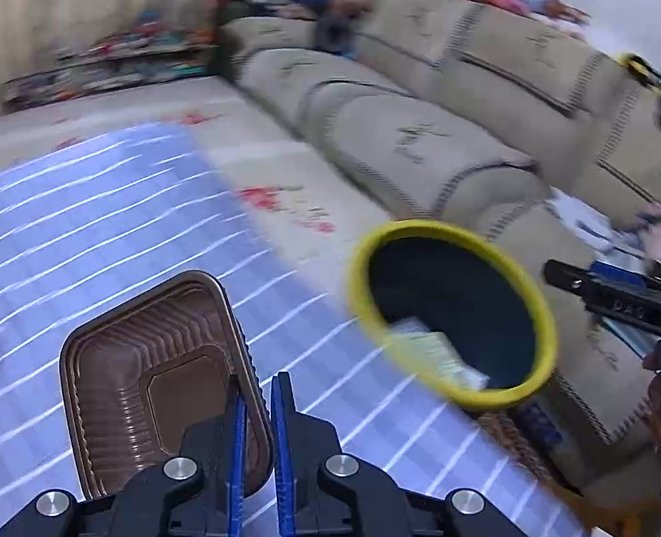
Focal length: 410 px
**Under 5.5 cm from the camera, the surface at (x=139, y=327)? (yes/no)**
no

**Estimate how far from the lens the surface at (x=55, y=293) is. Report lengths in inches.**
8.8 in

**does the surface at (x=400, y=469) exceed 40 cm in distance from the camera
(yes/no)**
no

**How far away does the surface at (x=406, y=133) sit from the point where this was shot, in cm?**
122.7 cm

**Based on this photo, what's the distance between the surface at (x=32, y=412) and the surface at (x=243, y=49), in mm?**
2087 mm

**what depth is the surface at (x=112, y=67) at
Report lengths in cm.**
189.9 cm

